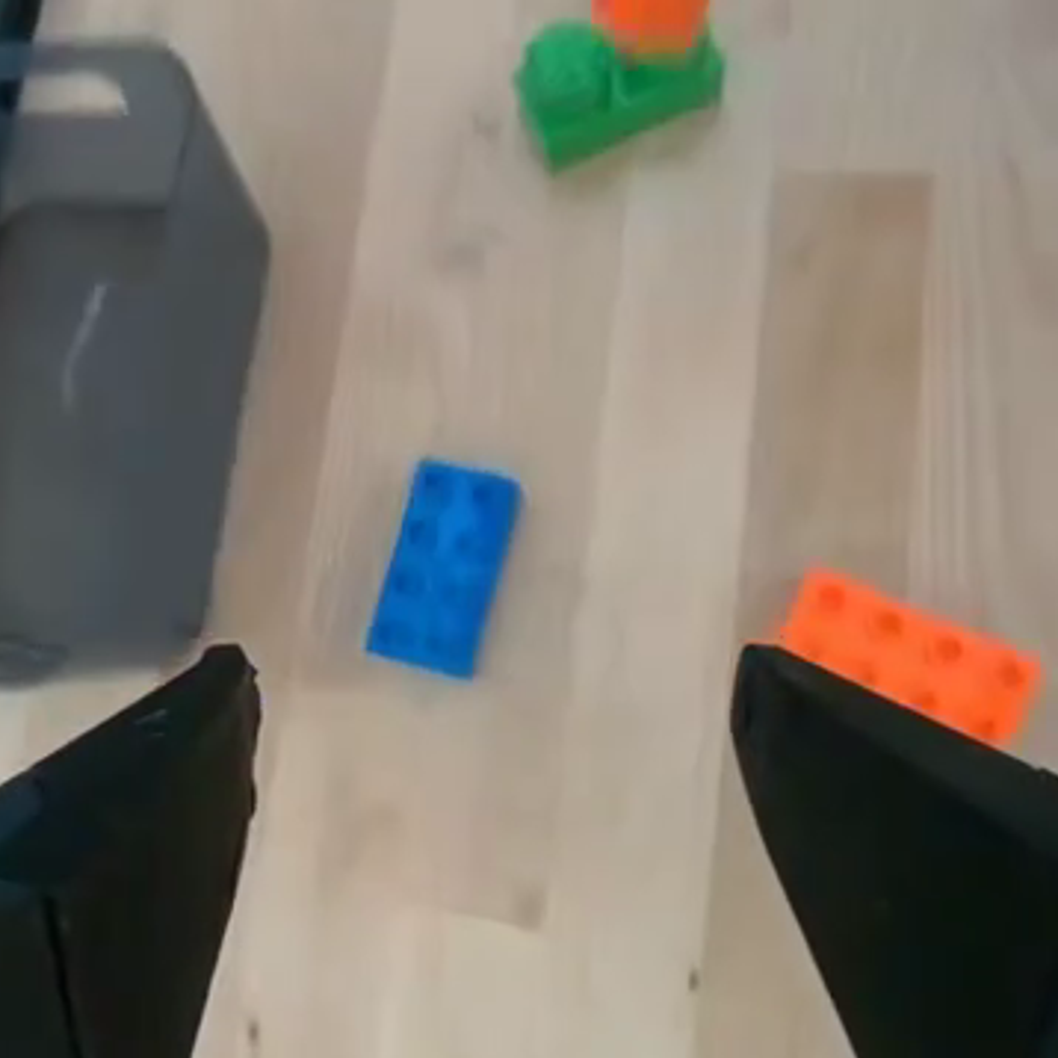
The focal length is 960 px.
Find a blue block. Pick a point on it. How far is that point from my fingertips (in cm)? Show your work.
Where the fingertips would meet: pixel (499, 709), depth ≈ 11.0 cm
Blue block: pixel (465, 500), depth ≈ 29.5 cm
Ahead = object depth - fingertip depth = 29.5 - 11.0 = 18.5 cm
Right of the fingertips ≈ 0.7 cm
Down from the fingertips ≈ -3.2 cm
Distance = √(ahead² + right² + down²) = √(18.5² + 0.7² + (-3.2)²) = 18.8 cm
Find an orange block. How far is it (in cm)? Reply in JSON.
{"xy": [938, 666], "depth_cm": 25.5}
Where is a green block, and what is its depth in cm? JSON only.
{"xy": [595, 99], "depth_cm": 30.5}
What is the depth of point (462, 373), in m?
0.323
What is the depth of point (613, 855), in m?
0.285
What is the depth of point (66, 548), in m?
0.345
